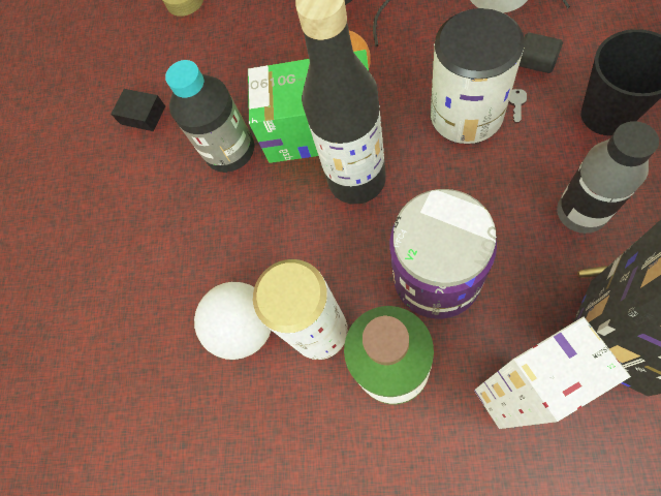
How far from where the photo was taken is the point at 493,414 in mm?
419

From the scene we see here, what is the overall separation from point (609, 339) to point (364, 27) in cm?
42.9

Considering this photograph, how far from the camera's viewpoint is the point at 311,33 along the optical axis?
1.064 feet

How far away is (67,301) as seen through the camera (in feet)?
1.738

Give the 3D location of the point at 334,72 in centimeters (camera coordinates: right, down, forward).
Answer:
(0.2, -12.1, 35.5)

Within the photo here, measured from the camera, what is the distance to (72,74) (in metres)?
0.638

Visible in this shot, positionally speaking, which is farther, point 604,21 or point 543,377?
point 604,21

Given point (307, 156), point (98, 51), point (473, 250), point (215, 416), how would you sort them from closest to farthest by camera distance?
point (473, 250)
point (215, 416)
point (307, 156)
point (98, 51)

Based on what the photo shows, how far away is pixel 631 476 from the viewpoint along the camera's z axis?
404mm

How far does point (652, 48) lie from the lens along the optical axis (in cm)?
45.9

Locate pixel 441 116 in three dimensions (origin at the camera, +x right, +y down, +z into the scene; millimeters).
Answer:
(108, -128, 500)

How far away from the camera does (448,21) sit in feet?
1.463

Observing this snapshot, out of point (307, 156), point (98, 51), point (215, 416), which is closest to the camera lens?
point (215, 416)

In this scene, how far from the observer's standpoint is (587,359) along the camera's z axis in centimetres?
26.5

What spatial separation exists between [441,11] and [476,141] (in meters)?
0.179

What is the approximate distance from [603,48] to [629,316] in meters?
0.273

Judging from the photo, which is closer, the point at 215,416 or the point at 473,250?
the point at 473,250

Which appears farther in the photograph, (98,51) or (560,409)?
(98,51)

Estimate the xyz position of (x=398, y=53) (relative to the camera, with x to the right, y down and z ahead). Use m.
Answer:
(0.076, -0.218, 0.577)

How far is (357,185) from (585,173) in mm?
191

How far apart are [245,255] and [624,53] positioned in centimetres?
40.4

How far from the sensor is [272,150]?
0.528m

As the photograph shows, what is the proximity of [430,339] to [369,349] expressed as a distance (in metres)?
0.059
